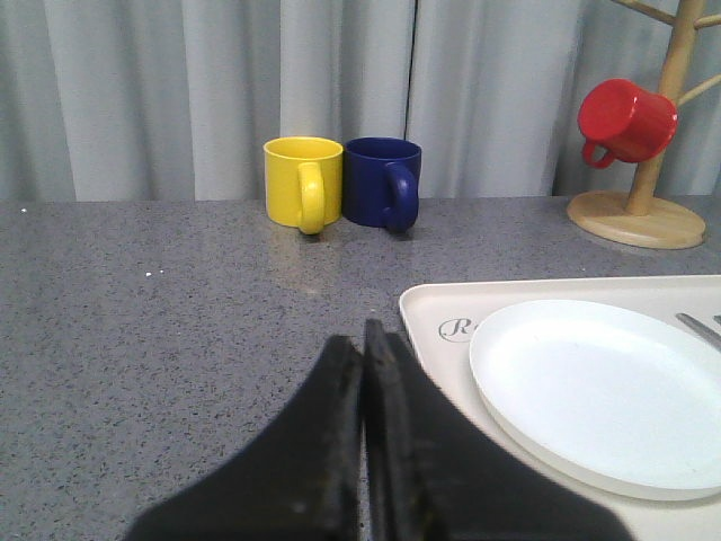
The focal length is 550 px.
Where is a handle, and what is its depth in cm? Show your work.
Position in the image: (311, 214)
Opposite edges: (311, 162), (311, 233)
Size in pixels = 233 − 162 = 71 px
True size ≈ 7.5 cm
Depth = focal length × true size / size in pixels = 550 × 7.5 / 71 = 58.1 cm
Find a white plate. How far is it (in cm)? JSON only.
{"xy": [606, 391], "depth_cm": 38.7}
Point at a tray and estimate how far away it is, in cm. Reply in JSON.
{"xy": [442, 315], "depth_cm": 46.8}
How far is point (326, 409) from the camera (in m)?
0.086
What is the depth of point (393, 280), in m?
0.521
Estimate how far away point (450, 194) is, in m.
0.729
